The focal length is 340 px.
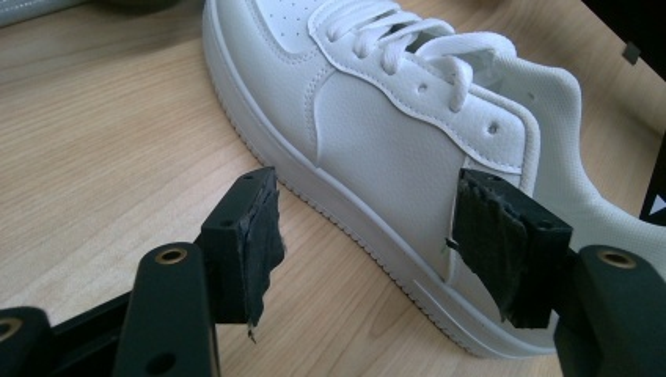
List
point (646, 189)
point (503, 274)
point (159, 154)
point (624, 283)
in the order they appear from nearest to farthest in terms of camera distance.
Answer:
point (624, 283) < point (503, 274) < point (159, 154) < point (646, 189)

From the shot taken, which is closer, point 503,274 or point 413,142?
point 503,274

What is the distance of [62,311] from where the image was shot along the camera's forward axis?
0.134m

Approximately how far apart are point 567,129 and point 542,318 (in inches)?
4.07

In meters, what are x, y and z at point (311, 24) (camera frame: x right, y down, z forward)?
(-0.010, -0.077, 0.159)

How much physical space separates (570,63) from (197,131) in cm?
40.1

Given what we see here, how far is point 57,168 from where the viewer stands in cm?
15.4

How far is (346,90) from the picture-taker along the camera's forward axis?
5.95 inches

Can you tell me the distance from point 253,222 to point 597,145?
37.2cm

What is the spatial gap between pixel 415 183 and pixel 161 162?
0.411 ft

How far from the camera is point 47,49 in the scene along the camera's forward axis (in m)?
0.174

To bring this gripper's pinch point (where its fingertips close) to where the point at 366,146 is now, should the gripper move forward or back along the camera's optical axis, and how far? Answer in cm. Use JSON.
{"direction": "forward", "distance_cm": 4.1}

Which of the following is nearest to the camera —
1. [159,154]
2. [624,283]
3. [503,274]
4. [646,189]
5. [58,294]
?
[624,283]

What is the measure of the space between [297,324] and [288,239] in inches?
1.66

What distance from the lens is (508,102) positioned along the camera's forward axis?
12.5cm

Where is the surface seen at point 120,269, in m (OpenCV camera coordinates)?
(-0.092, 0.035, 0.147)

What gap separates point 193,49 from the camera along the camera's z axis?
0.676 feet

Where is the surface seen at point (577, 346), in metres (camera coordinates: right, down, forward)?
(0.048, 0.031, 0.067)

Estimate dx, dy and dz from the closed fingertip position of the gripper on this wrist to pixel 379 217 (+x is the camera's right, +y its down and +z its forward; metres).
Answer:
(0.012, 0.012, 0.052)

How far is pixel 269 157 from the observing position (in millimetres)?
183

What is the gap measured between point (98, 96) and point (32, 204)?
62 millimetres

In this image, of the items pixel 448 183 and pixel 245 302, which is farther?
pixel 448 183

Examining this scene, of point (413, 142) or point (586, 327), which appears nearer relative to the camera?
point (586, 327)

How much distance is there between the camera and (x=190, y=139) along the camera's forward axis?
0.598 feet

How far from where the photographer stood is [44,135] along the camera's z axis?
0.157 meters

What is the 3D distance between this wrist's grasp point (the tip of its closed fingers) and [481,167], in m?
0.050

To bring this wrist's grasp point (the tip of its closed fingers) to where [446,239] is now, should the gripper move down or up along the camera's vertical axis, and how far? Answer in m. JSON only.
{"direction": "down", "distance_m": 0.019}
